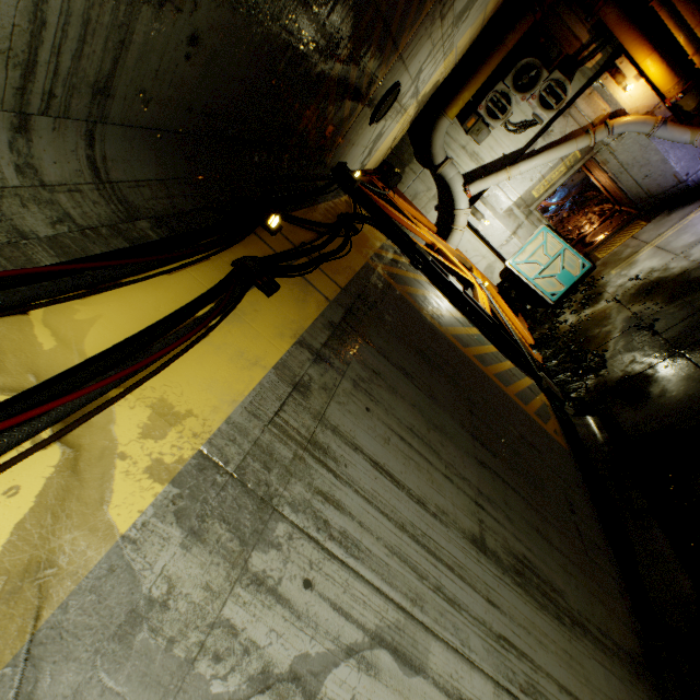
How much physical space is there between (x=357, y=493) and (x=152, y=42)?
2.97m

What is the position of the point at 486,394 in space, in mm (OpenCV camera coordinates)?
(1871, 609, 4809)

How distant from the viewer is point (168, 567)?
4.41 ft

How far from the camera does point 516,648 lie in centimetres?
225

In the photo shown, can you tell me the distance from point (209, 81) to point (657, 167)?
40.5ft

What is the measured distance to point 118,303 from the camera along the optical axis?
193 centimetres

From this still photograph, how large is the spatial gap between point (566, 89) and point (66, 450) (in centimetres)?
1268

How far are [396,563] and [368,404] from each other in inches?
45.4

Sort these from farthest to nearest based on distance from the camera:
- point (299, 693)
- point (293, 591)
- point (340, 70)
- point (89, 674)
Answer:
point (340, 70) → point (293, 591) → point (299, 693) → point (89, 674)

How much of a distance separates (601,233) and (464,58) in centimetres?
713

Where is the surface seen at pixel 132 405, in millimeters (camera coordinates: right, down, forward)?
(-1015, 258, 1636)

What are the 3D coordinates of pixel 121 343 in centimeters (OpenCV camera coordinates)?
(-109, -3, 167)

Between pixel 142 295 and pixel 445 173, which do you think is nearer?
pixel 142 295

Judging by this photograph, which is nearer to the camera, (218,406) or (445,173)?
(218,406)

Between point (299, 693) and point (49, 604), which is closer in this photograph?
point (49, 604)

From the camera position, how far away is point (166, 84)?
92.8 inches

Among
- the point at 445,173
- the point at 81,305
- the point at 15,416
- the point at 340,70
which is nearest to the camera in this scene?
the point at 15,416

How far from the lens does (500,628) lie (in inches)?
89.0

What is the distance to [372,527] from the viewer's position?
2098 millimetres

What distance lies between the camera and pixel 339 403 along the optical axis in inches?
104

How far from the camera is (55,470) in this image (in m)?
1.30

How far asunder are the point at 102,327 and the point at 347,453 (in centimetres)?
159

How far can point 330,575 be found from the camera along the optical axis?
5.71 feet
